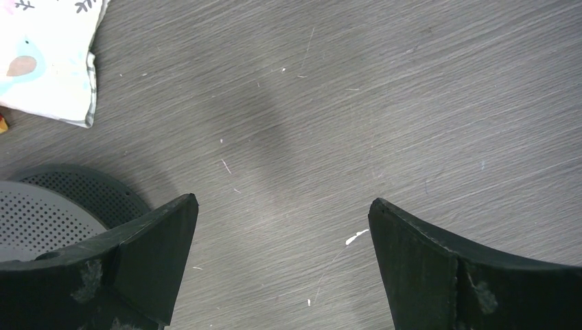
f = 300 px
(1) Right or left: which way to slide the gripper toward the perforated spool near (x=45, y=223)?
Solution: left
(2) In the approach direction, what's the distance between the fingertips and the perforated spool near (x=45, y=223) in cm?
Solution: 3.2 cm
